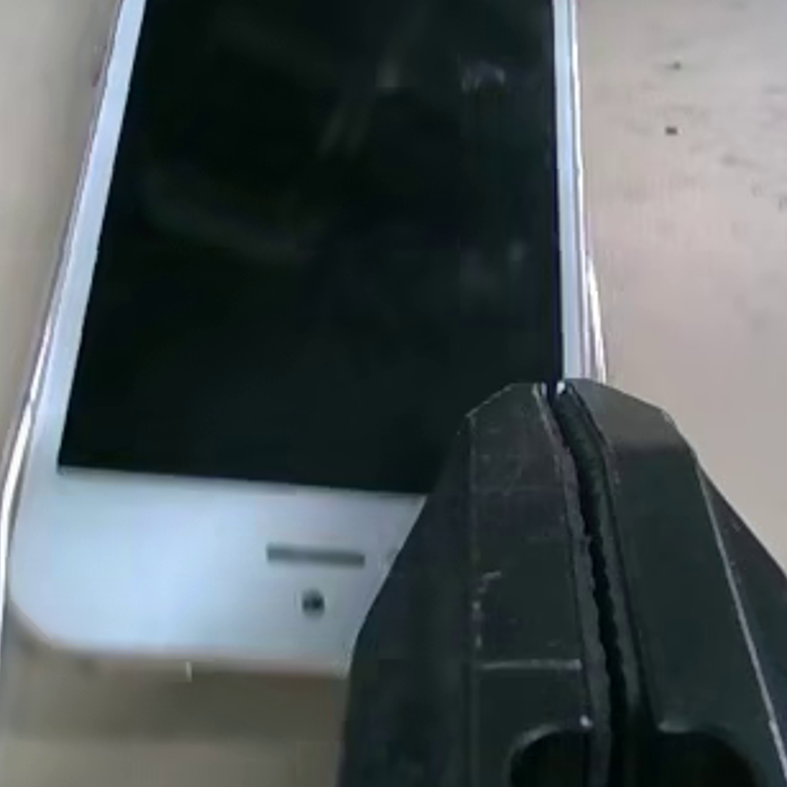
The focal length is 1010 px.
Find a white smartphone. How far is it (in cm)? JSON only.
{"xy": [325, 246], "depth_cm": 11.3}
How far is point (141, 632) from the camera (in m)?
0.092
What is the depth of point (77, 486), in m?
0.098
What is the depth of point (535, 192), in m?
0.120
